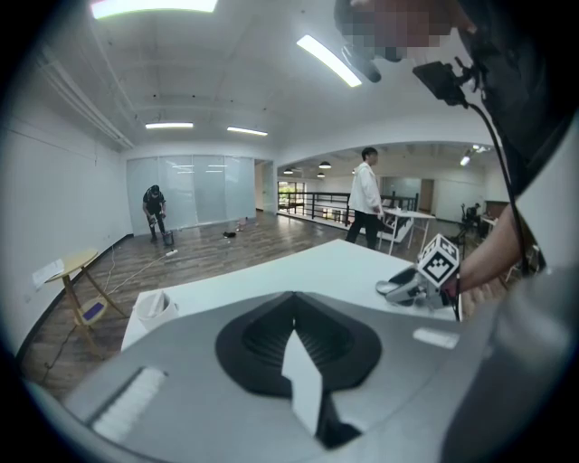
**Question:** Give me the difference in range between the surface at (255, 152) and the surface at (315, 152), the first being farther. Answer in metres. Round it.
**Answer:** 0.8 meters.

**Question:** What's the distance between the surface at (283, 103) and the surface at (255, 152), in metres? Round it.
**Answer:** 1.8 meters.

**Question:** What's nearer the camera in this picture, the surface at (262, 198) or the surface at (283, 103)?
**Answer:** The surface at (283, 103).

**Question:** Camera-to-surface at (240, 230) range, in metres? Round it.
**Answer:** 3.3 meters.

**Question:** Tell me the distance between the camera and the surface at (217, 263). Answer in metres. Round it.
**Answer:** 1.8 meters.

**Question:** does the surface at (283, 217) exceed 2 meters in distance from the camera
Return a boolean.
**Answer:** True

